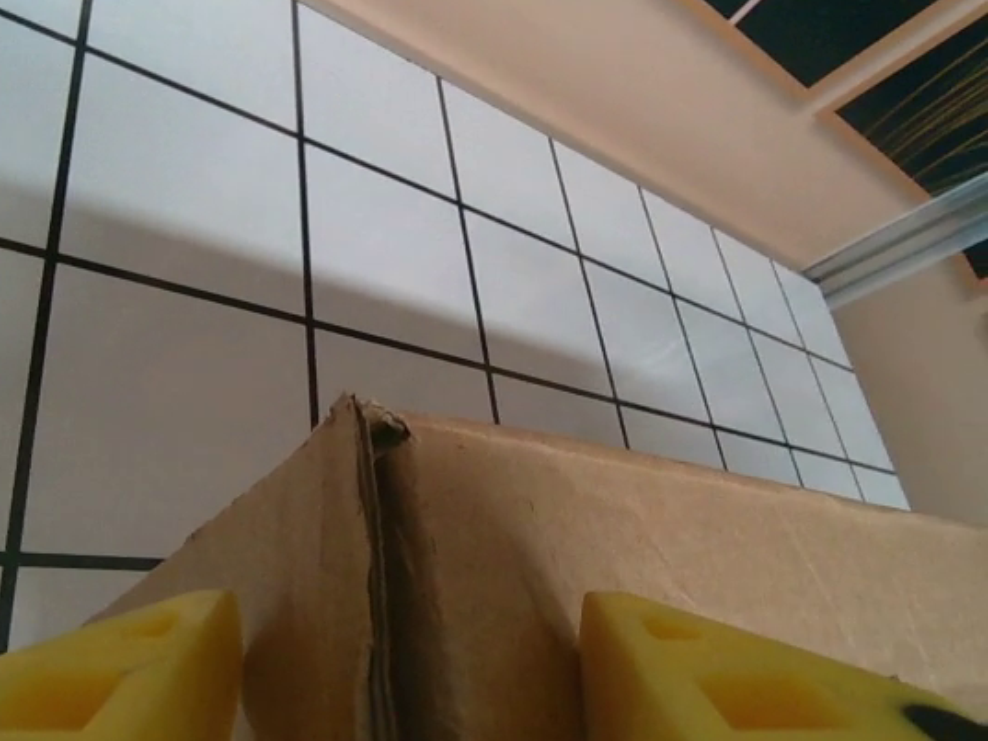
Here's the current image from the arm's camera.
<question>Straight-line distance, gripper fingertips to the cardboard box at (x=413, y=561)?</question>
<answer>1.8cm</answer>
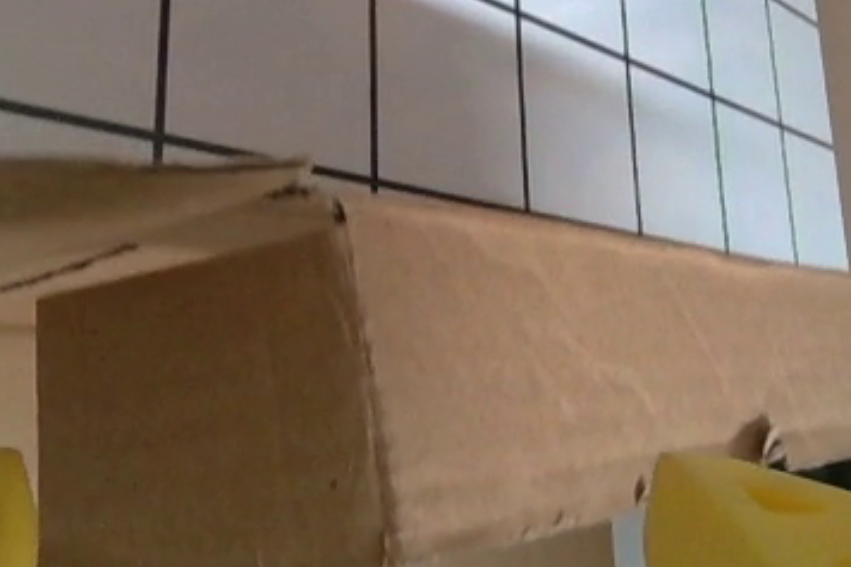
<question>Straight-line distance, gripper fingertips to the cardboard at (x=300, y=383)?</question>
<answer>4.0cm</answer>
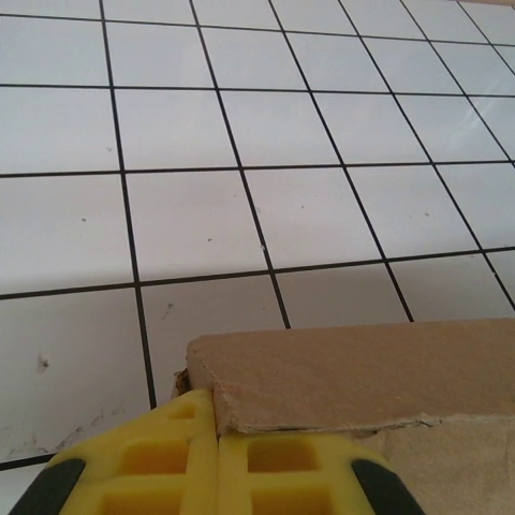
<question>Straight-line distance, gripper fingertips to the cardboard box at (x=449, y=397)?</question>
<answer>5.0cm</answer>
